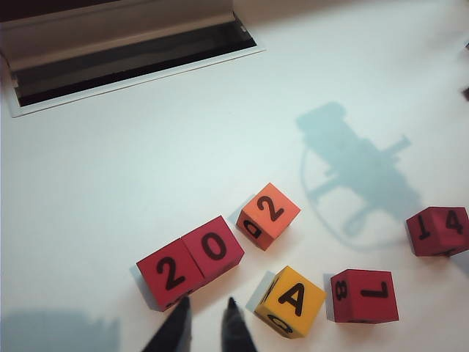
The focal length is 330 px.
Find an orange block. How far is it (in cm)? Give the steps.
Position in the image: (269, 213)
Edges: (247, 237), (285, 195)
Apparent span = √((285 - 247)² + (237 - 195)²) = 57 px
True span ≈ 7.1 cm
Depth = focal length · true span / apparent span = 330 · 7.1 / 57 = 41.1 cm
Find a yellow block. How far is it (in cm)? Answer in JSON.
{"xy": [291, 300], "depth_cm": 34.2}
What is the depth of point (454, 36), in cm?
67.2
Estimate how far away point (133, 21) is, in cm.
53.0
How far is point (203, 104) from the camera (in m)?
0.503
